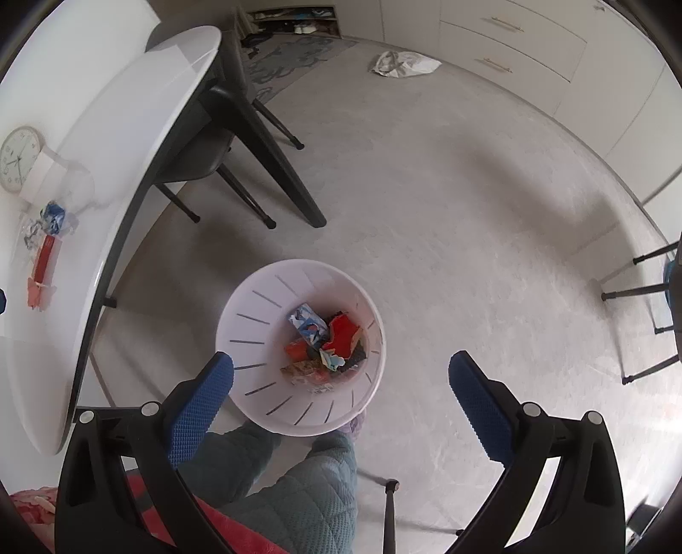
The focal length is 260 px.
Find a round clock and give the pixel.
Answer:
(18,160)

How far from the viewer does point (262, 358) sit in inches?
18.57

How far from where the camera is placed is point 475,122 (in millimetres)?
1002

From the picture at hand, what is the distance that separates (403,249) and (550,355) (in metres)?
0.70

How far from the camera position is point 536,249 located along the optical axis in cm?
81.6

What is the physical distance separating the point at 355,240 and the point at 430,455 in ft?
2.68

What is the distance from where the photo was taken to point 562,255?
30.99 inches

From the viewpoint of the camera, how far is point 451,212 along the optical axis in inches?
35.81

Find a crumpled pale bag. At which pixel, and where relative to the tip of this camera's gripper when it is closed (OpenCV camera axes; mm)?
(405, 62), offset (374, -1294, 968)

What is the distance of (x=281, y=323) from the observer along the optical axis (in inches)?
20.63

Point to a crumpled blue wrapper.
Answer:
(54,215)

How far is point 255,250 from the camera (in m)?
1.01

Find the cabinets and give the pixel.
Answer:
(532, 38)

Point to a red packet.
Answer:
[44,255]

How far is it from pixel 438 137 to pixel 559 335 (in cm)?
98.2

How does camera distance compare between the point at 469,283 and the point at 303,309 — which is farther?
the point at 469,283

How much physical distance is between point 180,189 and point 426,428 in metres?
1.60

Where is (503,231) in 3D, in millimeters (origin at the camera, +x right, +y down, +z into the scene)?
(623, -187, 857)

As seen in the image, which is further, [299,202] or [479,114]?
[479,114]

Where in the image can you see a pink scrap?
(36, 293)

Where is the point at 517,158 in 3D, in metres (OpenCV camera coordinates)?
(0.821, -0.565, 0.921)

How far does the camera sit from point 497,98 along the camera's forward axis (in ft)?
3.36
